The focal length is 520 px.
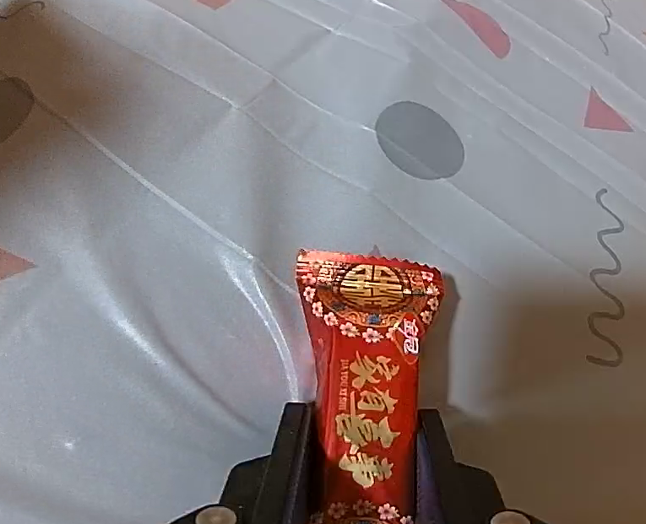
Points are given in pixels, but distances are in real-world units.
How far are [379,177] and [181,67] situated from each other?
7.7 centimetres

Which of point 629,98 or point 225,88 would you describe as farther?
point 629,98

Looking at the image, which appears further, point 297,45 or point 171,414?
point 297,45

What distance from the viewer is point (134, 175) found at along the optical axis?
14.2 cm

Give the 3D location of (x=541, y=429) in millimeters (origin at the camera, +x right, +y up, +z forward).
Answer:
(58, -44, 124)

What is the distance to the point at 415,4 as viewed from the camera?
197mm

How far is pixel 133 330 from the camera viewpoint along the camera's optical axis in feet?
0.40

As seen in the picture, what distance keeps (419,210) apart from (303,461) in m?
0.08

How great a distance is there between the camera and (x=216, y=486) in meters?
0.11

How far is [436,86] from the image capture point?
0.18 meters

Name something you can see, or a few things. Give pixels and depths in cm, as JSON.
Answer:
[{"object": "red candy wrapper", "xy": [370, 424], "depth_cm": 10.5}]

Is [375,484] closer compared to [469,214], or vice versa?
[375,484]

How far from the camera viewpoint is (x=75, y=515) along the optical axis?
3.93 inches

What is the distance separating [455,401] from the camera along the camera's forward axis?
0.12m

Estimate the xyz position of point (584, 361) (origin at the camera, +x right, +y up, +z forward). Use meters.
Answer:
(0.076, -0.028, 0.135)

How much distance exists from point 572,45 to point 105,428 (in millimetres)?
234

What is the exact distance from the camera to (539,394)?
129 mm

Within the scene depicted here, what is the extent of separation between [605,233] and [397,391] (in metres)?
0.10
